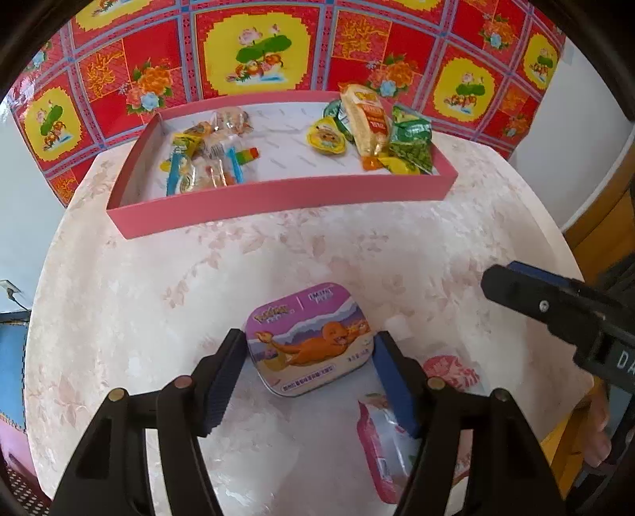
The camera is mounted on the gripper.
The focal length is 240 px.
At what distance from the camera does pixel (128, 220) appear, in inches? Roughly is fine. about 5 in
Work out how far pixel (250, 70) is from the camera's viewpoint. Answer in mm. about 197 mm
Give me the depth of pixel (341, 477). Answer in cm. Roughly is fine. about 10 cm
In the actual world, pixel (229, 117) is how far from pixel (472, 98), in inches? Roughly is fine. about 14 in
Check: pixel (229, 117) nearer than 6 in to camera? nope
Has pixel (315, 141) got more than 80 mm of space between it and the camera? yep
